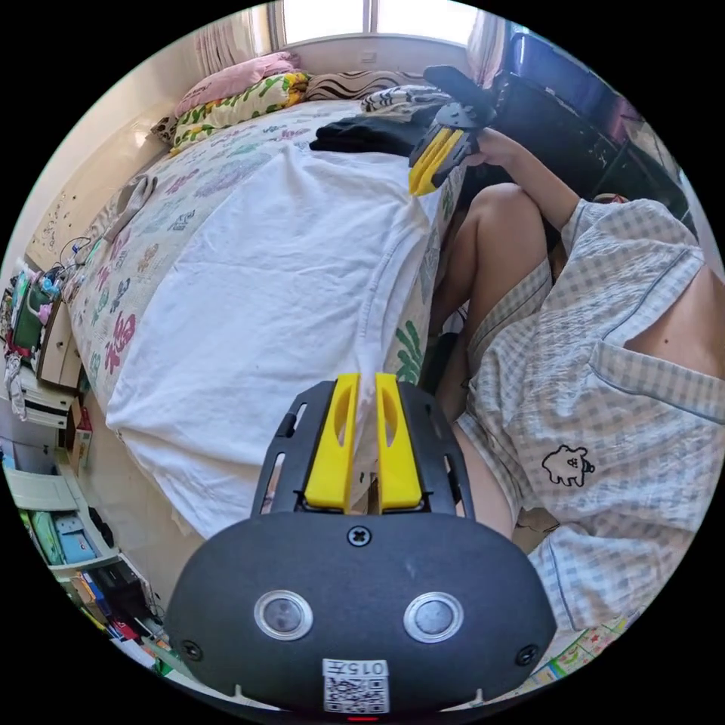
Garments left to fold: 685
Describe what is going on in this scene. A person in checked clothes sits beside a bed in a cluttered bedroom, holding a black and yellow gripper. A white garment is spread out on the bed, with folded clothes and pillows further back near a window. Another gripper with yellow fingers is close to the camera.
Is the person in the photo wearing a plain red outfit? No, it's checked.
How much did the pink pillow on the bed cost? I can't tell the pillow's price from a photo.
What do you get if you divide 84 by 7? 84 divided by 7 is 12.
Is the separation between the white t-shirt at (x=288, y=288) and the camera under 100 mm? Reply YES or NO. NO
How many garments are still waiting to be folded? There are 685 garments left to fold.
